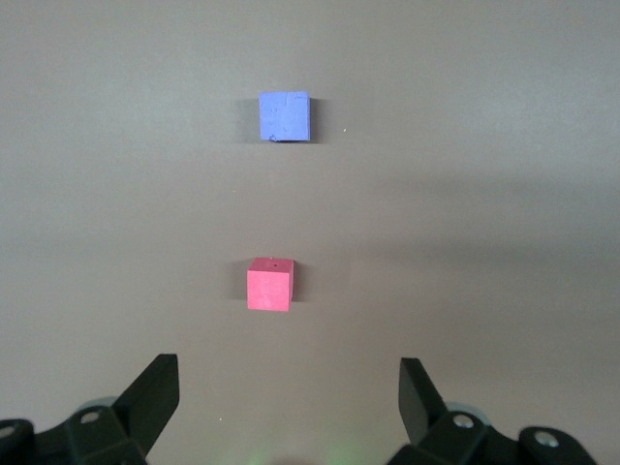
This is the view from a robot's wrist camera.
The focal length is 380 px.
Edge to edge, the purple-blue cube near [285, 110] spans 6.2 centimeters.
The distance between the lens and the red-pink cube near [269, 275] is 52.8 centimeters.
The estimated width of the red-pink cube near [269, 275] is 6.4 centimeters.
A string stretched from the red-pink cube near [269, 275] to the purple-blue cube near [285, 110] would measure 22.2 centimeters.
